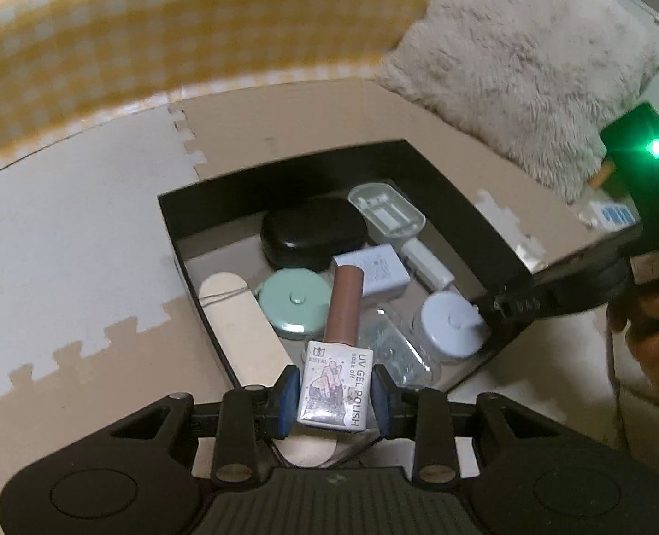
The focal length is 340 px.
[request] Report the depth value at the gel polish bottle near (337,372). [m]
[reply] Close to 0.146 metres.
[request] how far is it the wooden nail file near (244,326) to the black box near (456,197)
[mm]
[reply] They're about 179 millimetres apart.
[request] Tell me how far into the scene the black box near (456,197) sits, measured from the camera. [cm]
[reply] Close to 24.6 centimetres.
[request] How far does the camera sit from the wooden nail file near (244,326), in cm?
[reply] Approximately 20.6 centimetres.
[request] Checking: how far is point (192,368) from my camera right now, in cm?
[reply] Estimated at 20.1 centimetres.
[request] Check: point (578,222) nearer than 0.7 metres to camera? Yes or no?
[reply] Yes.
